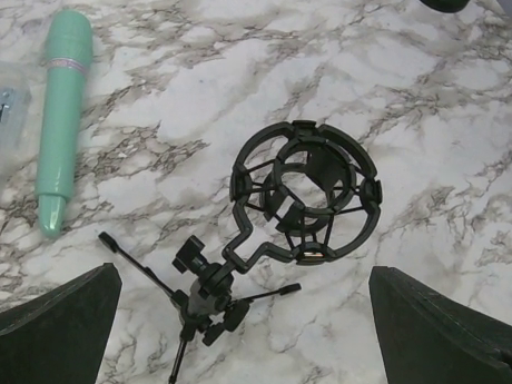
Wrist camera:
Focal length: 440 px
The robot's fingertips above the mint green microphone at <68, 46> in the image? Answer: no
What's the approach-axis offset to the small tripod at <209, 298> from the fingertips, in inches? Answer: 1.7
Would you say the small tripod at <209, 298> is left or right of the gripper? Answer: left
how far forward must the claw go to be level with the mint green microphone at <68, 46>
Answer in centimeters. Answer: 32.8
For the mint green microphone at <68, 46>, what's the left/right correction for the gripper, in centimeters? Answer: left: 18.9
